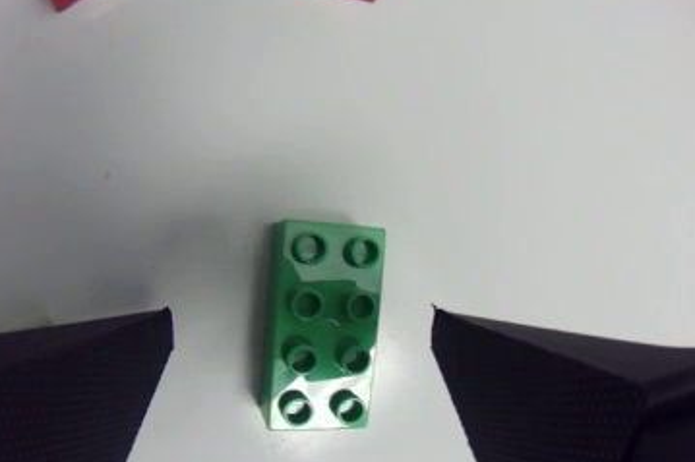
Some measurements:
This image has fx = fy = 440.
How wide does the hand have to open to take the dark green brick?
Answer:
about 32 millimetres
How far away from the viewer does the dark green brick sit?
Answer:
about 123 millimetres
